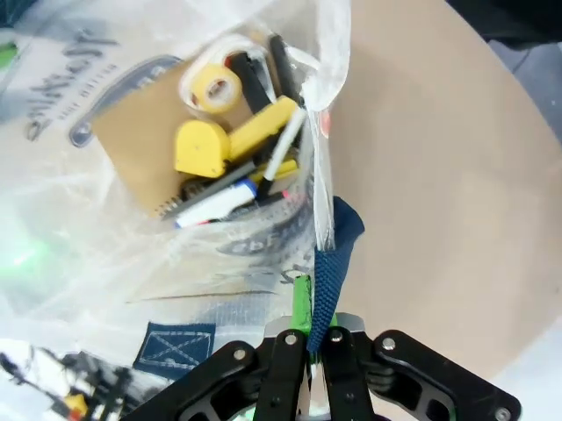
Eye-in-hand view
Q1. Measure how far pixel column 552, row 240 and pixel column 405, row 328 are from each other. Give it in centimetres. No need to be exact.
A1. around 28cm

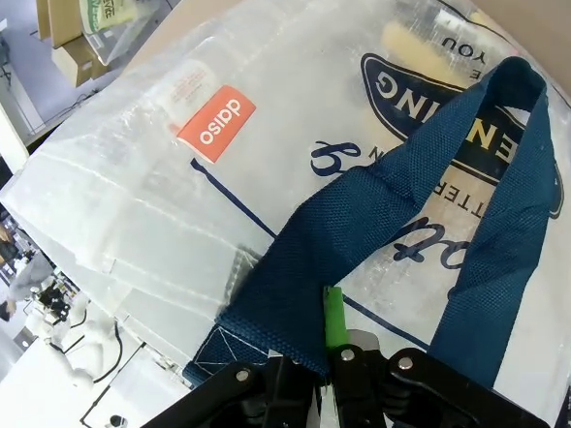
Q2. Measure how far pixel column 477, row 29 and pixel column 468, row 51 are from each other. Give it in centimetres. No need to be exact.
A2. around 2cm

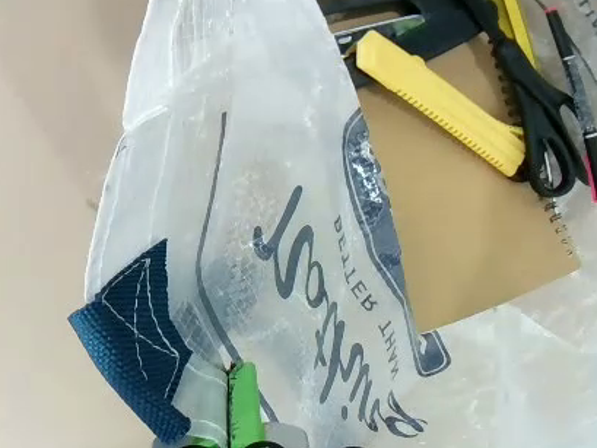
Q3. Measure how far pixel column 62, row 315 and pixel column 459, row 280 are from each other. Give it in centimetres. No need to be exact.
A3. around 29cm

